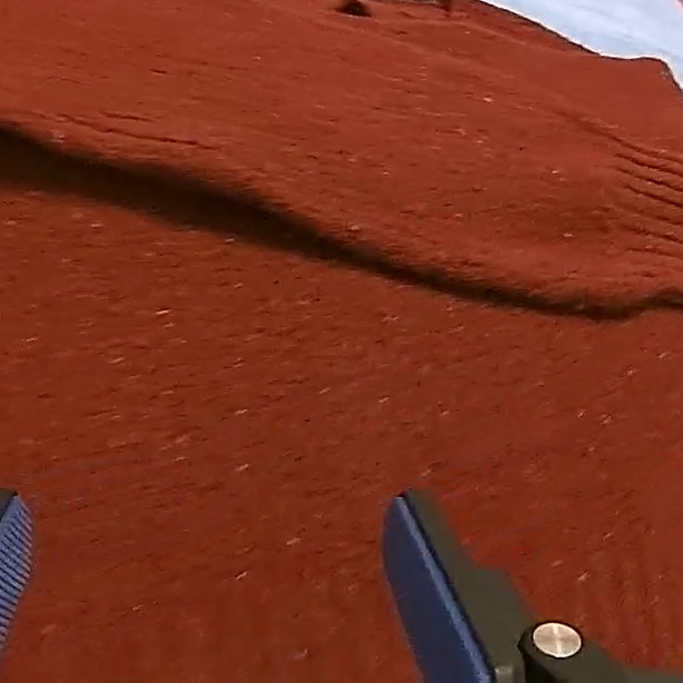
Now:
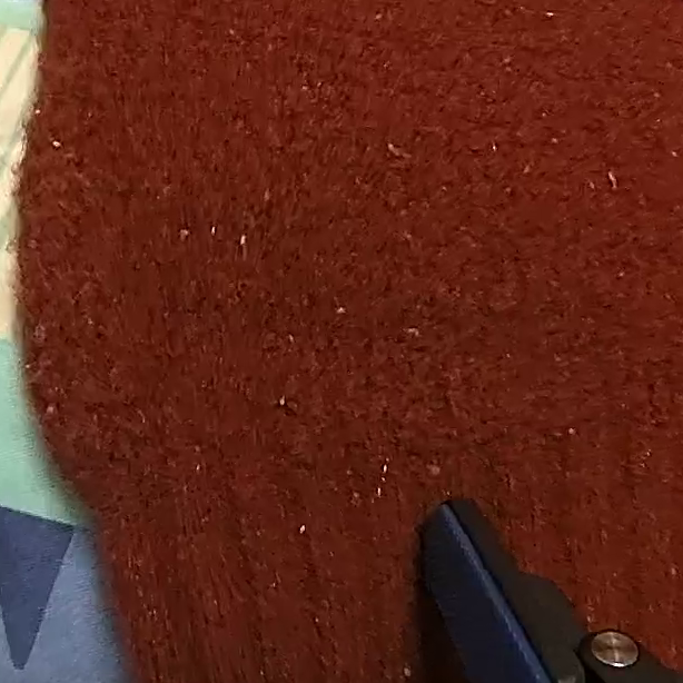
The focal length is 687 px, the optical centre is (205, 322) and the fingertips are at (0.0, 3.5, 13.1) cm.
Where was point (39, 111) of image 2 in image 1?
out of view
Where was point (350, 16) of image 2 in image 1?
[12, 341]
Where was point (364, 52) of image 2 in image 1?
[17, 370]
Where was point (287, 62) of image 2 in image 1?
out of view
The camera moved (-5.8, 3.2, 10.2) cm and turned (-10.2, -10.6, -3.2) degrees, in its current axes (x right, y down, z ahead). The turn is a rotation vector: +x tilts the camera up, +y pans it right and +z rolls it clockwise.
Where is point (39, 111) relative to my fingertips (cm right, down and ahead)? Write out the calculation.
Same point in image 1: out of view, so can't triangulate
Estimated depth: about 13.9 cm
Right of the camera: about -3.6 cm
Down from the camera: about -4.5 cm
Offset = (right, down, depth) - fingertips = (-3.6, -4.5, 13.9) - (0.0, 3.5, 13.1) = (-3.6, -8.0, 0.8) cm
Between the fingers? no
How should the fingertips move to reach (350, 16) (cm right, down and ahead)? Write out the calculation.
Same point in image 1: (12, 341)
Lens distortion: too large to triangulate
Estimated depth: about 14.7 cm
Right of the camera: about 3.4 cm
Down from the camera: about -7.2 cm
Offset = (right, down, depth) - fingertips = (3.4, -7.2, 14.7) - (0.0, 3.5, 13.1) = (3.4, -10.7, 1.6) cm
Between the fingers? no
